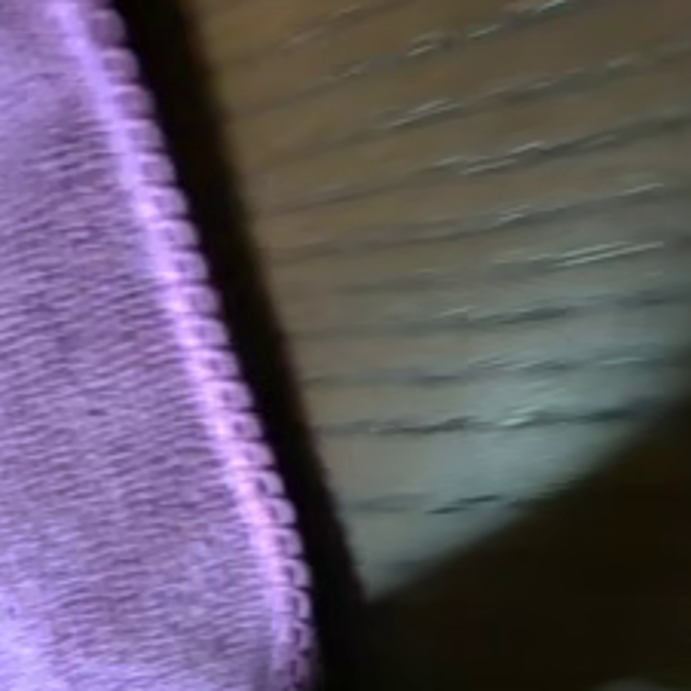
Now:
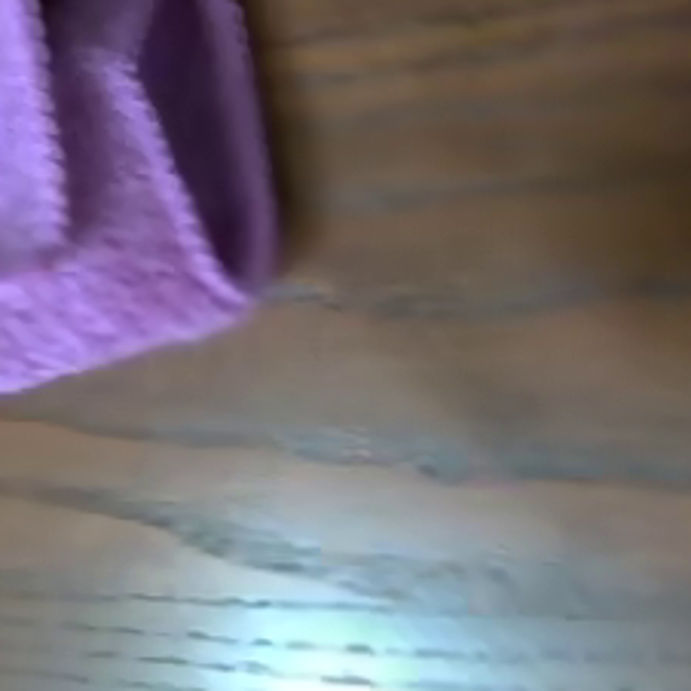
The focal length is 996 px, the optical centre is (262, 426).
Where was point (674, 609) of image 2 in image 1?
out of view
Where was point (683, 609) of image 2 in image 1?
out of view
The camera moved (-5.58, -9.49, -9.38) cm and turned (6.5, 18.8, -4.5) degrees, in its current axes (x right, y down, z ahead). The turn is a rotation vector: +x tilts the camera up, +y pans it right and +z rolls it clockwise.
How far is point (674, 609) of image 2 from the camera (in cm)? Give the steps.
Match in image 1: out of view, so can't triangulate
Depth by eye ≈ 14.6 cm
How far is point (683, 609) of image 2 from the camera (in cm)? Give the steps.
Match in image 1: out of view, so can't triangulate
Depth by eye ≈ 14.5 cm
